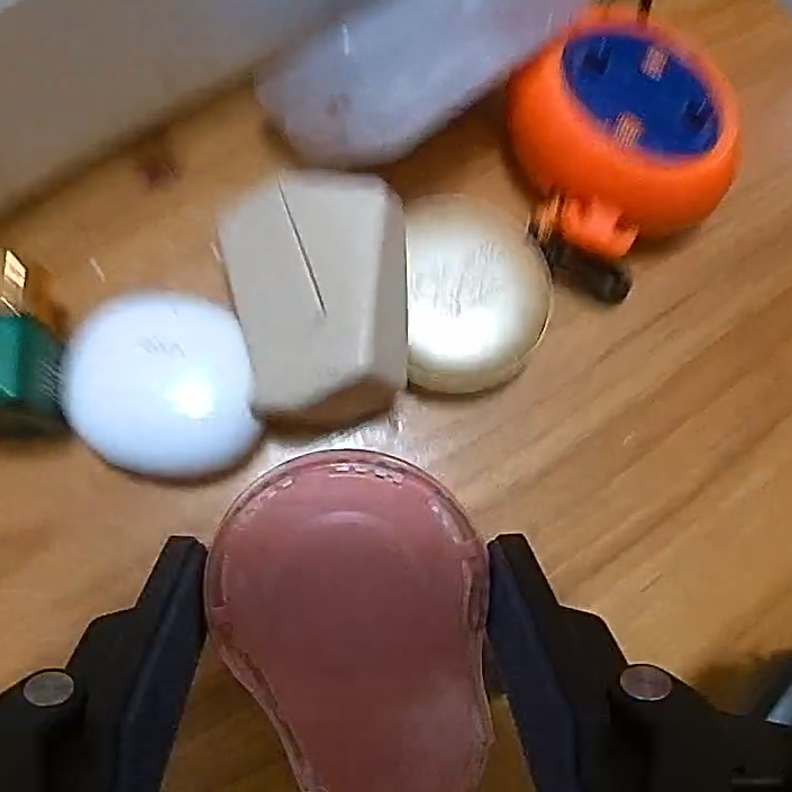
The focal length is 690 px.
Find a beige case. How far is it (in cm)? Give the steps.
Location: (311, 246)
Edge pixels: (309, 173), (319, 423)
Size in pixels = √((319 - 309)² + (423 - 173)²) = 250 px
Physical size ≈ 6.1 cm
Distance from the camera = focal length · physical size / size in pixels = 690 · 6.1 / 250 = 16.8 cm
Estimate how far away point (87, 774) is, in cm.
6.5
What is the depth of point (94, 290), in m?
0.192
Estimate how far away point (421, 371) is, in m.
0.174
